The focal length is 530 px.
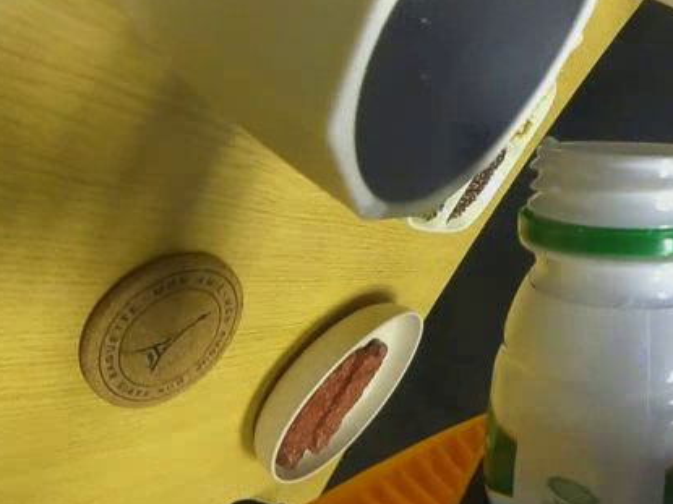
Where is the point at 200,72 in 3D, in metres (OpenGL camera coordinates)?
(-0.029, 0.036, -0.095)

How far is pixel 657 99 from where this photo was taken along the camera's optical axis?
1.925 feet

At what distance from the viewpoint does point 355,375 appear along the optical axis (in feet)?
1.29

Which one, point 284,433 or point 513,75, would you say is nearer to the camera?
point 513,75

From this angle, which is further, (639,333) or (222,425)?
(222,425)

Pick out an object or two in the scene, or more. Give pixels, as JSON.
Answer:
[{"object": "wooden table", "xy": [13, 138]}]

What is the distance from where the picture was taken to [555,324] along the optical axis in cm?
8.5

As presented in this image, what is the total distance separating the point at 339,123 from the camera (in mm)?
69

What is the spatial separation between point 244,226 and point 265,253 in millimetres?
35

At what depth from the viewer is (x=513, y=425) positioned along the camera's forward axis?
0.311 feet

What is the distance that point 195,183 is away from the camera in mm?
211

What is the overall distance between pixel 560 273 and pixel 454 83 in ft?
0.20

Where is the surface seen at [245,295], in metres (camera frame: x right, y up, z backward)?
(-0.053, -0.027, -0.300)

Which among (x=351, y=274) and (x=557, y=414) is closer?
(x=557, y=414)

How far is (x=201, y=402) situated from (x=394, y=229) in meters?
0.21

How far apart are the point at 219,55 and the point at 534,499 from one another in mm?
109

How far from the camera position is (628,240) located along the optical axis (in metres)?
0.07

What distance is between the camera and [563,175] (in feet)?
0.27
